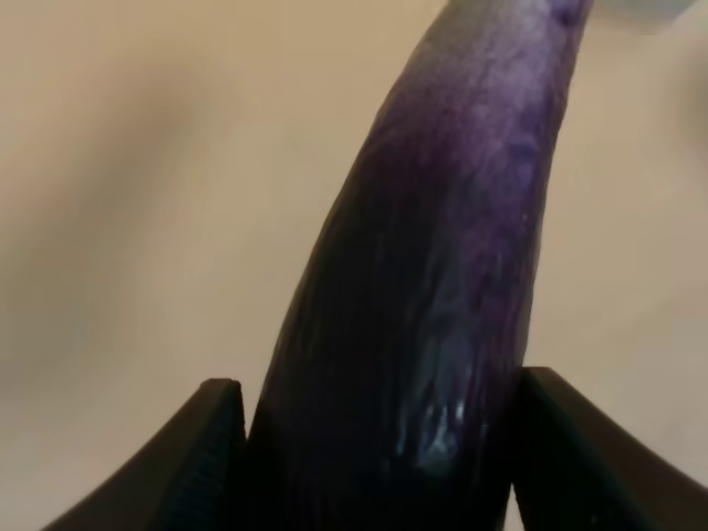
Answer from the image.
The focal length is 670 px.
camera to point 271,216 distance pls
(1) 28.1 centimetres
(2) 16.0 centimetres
1
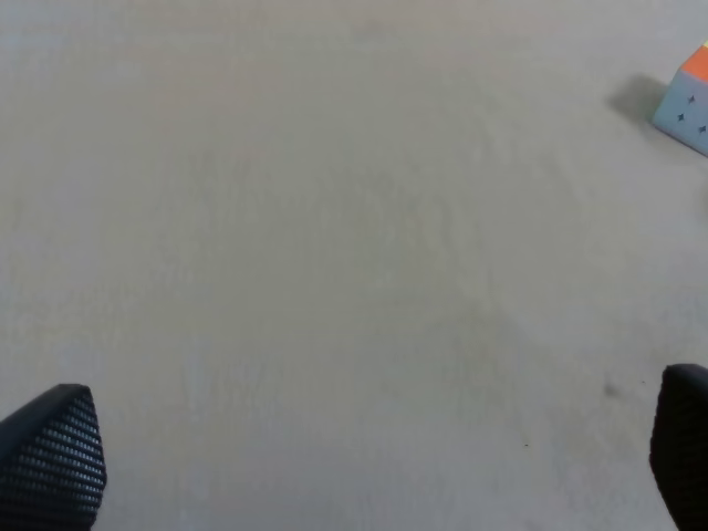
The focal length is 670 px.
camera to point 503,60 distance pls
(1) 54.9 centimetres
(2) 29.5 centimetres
1
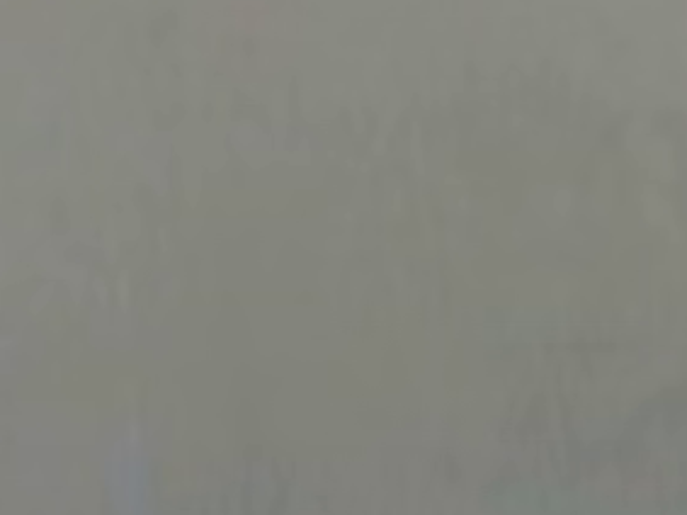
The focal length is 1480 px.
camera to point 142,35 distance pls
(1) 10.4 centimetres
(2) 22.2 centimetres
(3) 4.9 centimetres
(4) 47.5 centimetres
4
